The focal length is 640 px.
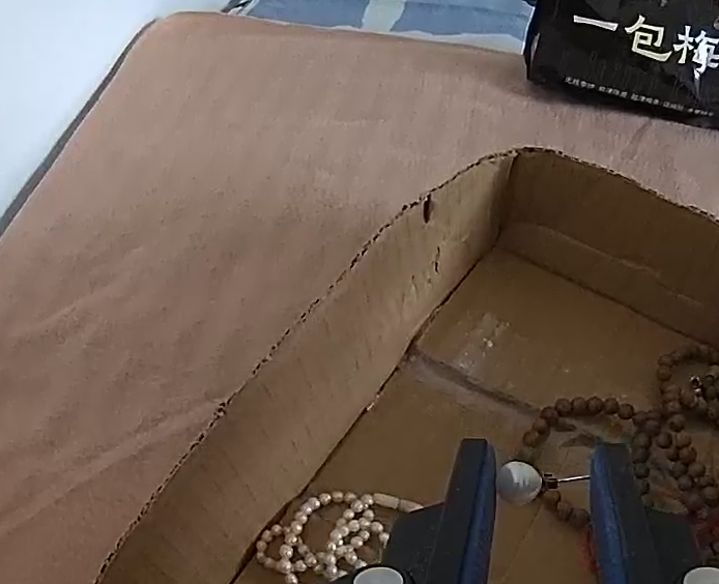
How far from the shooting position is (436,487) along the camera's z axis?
0.744ft

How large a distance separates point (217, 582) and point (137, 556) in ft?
0.144

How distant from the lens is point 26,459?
0.235 meters

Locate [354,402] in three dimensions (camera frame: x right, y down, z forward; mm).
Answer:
(-3, 42, 242)

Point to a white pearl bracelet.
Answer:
(322, 535)

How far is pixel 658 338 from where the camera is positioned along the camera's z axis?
0.268 m

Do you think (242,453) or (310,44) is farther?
(310,44)

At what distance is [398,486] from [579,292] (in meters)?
0.129

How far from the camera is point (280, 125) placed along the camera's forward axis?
38.6 cm

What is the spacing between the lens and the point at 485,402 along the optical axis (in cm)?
24.8

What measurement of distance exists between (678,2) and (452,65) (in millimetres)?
165

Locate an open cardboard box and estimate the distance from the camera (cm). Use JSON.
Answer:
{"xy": [350, 309], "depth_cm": 22.3}

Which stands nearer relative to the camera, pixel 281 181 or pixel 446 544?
pixel 446 544

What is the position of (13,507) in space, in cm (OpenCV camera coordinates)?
(-14.5, 8.2, 22.0)

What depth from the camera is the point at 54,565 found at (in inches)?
8.08

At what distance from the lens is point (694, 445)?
223mm

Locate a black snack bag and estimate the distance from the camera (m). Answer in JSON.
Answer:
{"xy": [692, 20], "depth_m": 0.362}

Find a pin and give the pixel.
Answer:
(521, 479)

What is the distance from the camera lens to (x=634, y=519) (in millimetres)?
87

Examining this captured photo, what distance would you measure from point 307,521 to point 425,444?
5.5 centimetres

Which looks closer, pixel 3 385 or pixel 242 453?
pixel 242 453
